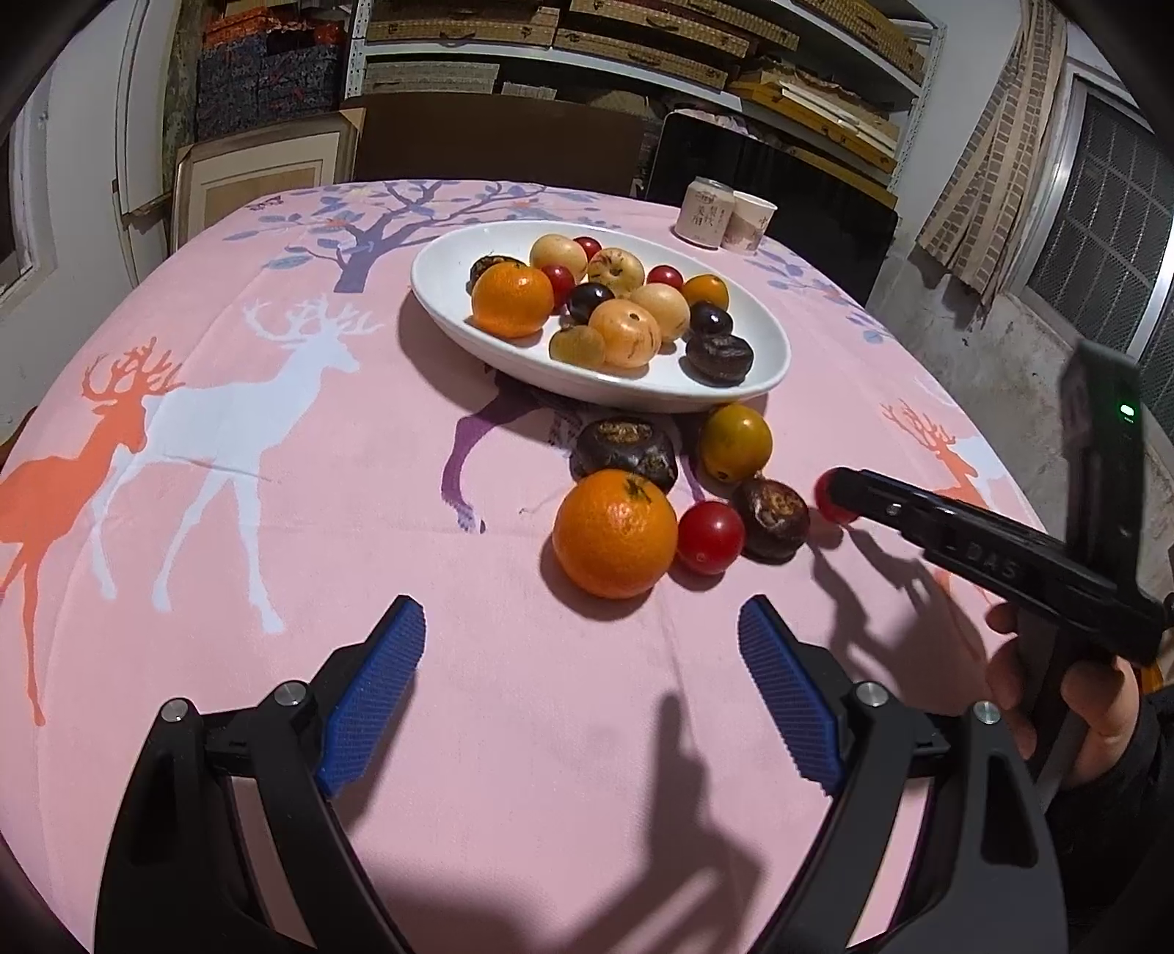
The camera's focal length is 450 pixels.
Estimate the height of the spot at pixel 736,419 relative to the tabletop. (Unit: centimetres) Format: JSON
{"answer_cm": 3.2}

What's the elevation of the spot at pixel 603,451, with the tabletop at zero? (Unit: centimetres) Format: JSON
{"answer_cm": 1.7}

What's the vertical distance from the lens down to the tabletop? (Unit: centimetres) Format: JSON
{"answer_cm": 14.5}

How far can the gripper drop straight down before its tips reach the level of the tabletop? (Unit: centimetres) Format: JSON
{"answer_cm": 2.8}

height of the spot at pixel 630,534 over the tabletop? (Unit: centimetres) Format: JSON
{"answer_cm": 3.2}

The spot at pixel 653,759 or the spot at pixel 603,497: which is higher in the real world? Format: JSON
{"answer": "spot at pixel 603,497"}

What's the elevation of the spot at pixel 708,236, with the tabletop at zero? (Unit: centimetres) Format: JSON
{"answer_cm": 1.9}

